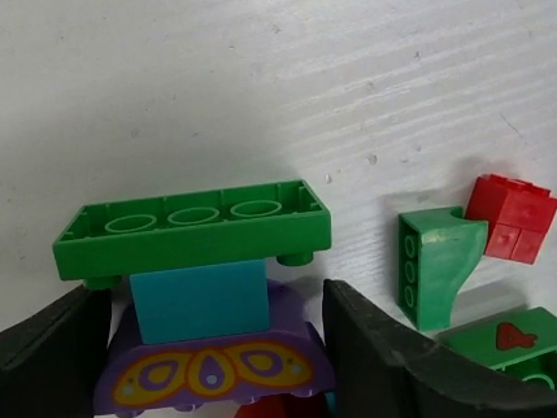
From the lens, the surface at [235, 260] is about 12 centimetres away.
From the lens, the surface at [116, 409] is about 12 centimetres away.
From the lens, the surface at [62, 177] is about 14 centimetres away.
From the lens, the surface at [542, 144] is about 15 centimetres away.
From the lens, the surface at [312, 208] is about 12 centimetres away.
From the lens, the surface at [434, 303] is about 15 centimetres away.
